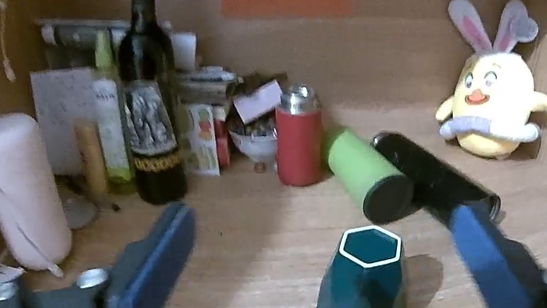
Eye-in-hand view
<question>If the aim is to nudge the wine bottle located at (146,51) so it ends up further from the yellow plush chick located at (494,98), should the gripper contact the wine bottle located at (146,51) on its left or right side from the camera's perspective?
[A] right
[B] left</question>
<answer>A</answer>
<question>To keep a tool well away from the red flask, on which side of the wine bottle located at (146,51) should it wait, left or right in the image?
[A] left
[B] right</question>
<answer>A</answer>
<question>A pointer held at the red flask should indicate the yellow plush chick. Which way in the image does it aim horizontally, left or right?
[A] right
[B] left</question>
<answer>A</answer>
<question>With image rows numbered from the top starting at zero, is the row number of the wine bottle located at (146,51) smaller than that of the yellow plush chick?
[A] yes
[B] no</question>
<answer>A</answer>
